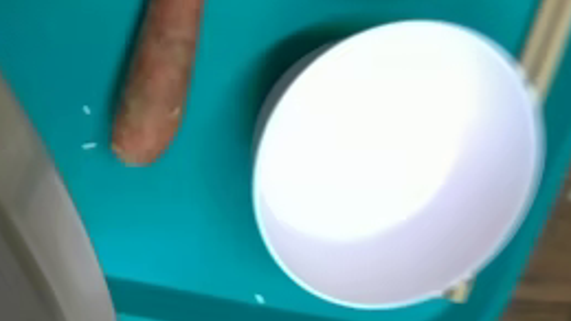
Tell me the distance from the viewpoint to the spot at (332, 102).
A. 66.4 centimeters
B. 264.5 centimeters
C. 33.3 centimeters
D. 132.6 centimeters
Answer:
C. 33.3 centimeters
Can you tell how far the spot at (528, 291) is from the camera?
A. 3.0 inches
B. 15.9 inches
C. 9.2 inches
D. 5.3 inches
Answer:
B. 15.9 inches
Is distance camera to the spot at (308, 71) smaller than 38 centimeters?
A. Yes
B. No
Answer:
A. Yes
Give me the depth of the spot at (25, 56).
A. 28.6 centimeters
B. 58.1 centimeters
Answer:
A. 28.6 centimeters
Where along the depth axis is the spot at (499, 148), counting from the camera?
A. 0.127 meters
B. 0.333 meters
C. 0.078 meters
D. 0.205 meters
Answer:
B. 0.333 meters
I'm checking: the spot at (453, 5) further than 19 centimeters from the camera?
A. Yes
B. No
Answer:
A. Yes
